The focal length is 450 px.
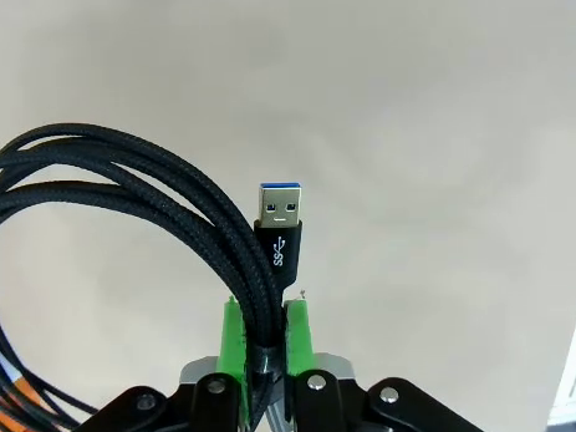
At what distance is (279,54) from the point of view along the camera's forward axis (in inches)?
10.12

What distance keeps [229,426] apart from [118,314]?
329 millimetres

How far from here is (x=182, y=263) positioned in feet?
1.115

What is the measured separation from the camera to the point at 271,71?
10.34 inches

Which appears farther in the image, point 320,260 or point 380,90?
point 320,260

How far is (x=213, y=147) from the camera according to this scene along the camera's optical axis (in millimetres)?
292

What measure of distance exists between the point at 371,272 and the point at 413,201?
2.43 inches

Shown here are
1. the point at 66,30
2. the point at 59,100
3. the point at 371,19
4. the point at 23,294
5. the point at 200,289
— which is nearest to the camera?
the point at 371,19

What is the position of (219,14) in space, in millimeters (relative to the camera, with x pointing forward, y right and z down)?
(251, -40, -121)

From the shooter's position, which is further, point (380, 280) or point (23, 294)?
point (23, 294)

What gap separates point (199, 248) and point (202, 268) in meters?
0.217

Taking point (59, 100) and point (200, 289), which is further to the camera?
point (200, 289)

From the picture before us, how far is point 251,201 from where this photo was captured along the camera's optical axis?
0.305m

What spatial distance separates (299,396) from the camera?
0.318ft

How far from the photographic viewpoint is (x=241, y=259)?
126 mm

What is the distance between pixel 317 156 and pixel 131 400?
212 mm

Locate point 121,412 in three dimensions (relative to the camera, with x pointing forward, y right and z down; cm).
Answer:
(8.9, -3.7, 4.4)

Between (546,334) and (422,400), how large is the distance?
0.290 meters

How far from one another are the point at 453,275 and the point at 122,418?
0.267 meters

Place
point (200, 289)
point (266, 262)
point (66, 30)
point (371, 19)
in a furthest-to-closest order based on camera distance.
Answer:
point (200, 289) > point (66, 30) > point (371, 19) > point (266, 262)

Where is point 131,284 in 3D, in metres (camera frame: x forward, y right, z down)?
(0.360, -0.131, 0.058)

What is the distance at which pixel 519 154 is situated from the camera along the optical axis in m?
0.259

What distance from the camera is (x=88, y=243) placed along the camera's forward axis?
1.142 feet
